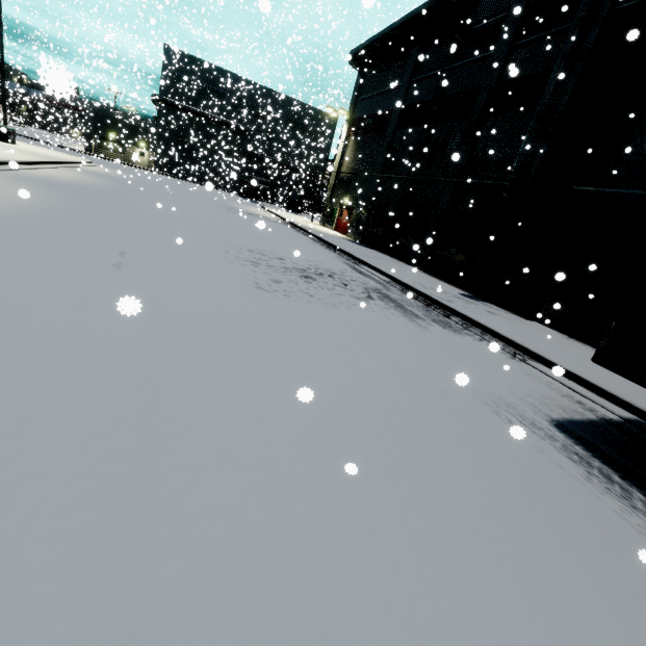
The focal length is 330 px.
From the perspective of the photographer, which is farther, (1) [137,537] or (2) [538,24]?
(2) [538,24]

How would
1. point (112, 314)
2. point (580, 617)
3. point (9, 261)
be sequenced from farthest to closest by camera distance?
point (9, 261) → point (112, 314) → point (580, 617)

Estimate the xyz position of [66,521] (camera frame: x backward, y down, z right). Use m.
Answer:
(-2.08, 1.25, -1.61)

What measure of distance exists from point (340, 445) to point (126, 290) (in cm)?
458

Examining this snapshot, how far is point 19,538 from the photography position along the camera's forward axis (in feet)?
6.31

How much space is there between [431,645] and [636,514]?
3335 mm

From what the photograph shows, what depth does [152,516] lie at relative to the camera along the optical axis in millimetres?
2239

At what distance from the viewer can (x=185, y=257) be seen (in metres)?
8.79

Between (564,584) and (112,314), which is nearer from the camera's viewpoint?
(564,584)

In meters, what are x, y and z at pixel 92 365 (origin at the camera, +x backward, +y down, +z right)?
(-3.56, 0.46, -2.47)

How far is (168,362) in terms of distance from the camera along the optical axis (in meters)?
4.00

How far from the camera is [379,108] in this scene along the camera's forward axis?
25.4 metres

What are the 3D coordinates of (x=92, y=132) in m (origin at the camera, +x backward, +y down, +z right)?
(-43.09, -24.41, -29.64)

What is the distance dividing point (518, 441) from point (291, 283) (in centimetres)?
651

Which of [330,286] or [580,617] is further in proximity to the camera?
[330,286]

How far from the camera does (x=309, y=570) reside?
219 cm

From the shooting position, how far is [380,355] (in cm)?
605

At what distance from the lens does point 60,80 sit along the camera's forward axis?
74.1 inches

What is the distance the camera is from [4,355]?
3364 mm

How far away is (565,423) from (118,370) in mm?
6580

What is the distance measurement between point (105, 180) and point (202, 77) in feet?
112

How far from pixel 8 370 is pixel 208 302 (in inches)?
129

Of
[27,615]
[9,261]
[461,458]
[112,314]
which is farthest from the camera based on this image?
[9,261]
